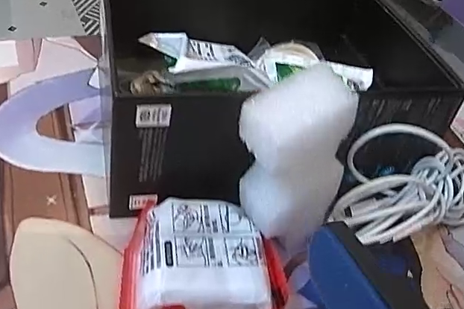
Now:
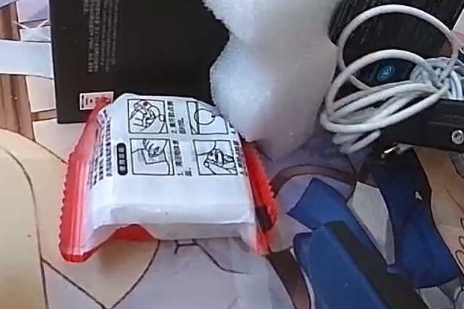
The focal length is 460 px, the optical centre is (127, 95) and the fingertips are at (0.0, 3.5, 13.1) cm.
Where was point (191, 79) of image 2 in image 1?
[223, 185]
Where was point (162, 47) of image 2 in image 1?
[199, 159]
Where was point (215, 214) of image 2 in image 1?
[241, 296]
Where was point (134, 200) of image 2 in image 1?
[178, 286]
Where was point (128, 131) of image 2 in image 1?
[173, 230]
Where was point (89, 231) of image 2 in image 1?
out of view
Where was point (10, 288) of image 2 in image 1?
out of view
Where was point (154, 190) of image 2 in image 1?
[193, 278]
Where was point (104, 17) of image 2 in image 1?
[154, 141]
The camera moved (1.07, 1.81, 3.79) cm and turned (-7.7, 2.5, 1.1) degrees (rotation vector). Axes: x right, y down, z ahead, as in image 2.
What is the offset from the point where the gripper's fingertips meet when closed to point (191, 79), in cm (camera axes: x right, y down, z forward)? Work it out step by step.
In image 1: (223, 185)
Lens distortion: too large to triangulate
Estimated depth ≈ 16.3 cm
Right of the camera = (x − centre x) × depth ÷ focal length = (191 − 127) × 16.3 ÷ 460 = 2.3 cm
Down from the camera = (y − centre y) × depth ÷ focal length = (79 − 95) × 16.3 ÷ 460 = -0.6 cm
Offset = (right, down, depth) − fingertips = (2.3, -0.6, 16.3) − (0.0, 3.5, 13.1) = (2.3, -4.1, 3.2) cm
Between the fingers? no
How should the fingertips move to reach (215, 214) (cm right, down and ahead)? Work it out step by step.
In image 1: (241, 296)
Lens distortion: too large to triangulate
Estimated depth ≈ 12.8 cm
Right of the camera ≈ 2.6 cm
Down from the camera ≈ 3.5 cm
Offset = (right, down, depth) − fingertips = (2.6, 3.5, 12.8) − (0.0, 3.5, 13.1) = (2.6, 0.0, -0.3) cm
Between the fingers? maybe
